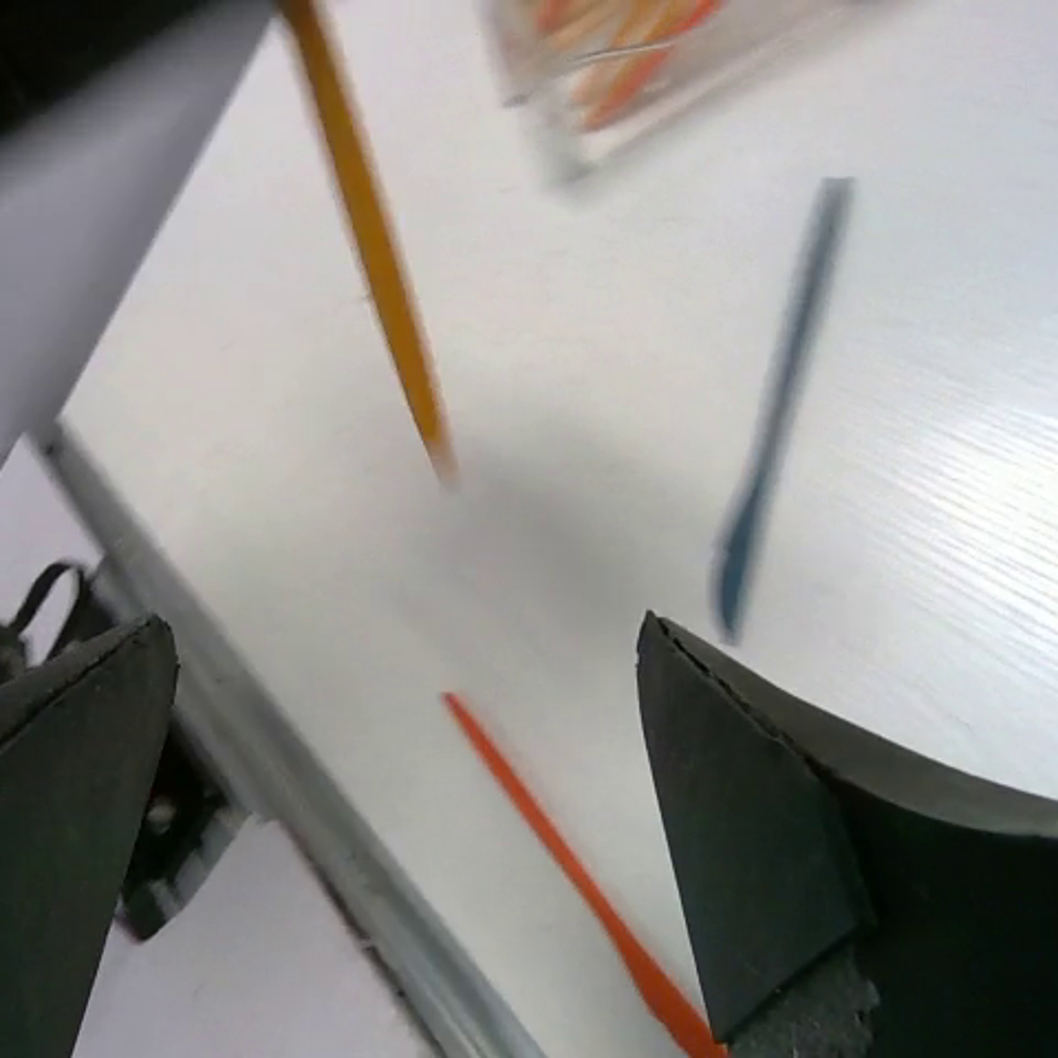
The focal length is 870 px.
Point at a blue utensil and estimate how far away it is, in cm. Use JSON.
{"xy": [776, 406], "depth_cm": 33.8}
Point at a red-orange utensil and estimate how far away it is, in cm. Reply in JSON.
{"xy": [552, 847], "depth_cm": 35.4}
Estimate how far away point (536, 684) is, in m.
0.38
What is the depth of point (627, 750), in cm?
34.4
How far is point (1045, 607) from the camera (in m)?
0.27
